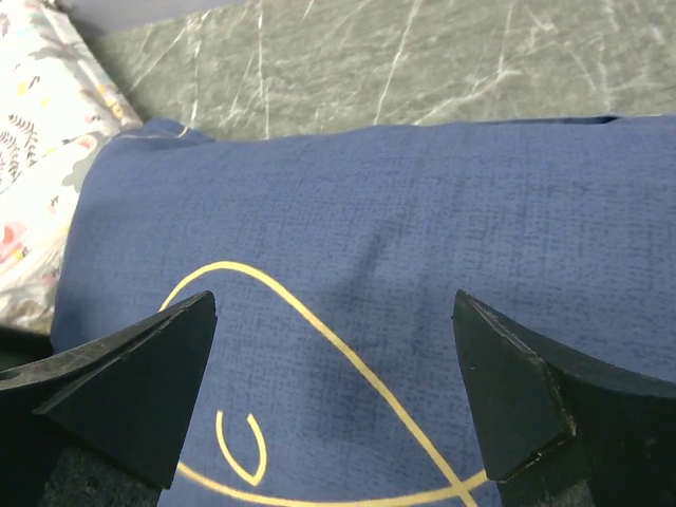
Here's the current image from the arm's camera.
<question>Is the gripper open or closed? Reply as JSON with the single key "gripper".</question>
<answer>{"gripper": "open"}</answer>
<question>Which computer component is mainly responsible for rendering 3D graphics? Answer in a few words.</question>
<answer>The graphics card (GPU)</answer>
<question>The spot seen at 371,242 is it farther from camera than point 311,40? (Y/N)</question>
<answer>N</answer>
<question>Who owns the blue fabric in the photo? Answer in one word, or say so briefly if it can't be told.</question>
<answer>Unknown</answer>
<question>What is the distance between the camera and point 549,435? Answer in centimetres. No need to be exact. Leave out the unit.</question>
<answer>8</answer>
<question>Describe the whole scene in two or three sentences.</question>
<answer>Two dark gripper fingers reach in from the lower left and lower right over a navy blue cloth decorated with curving yellow lines. Behind the cloth is a grey-green surface with pale, marble-like veins. A white fabric with a colourful printed pattern lies at the upper left.</answer>
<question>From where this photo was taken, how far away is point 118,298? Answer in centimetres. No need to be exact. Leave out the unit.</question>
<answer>24</answer>
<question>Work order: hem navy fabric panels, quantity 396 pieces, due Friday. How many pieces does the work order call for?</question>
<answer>396 pieces</answer>
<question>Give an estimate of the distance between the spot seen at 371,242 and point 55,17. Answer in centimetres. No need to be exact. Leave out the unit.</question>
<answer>69</answer>
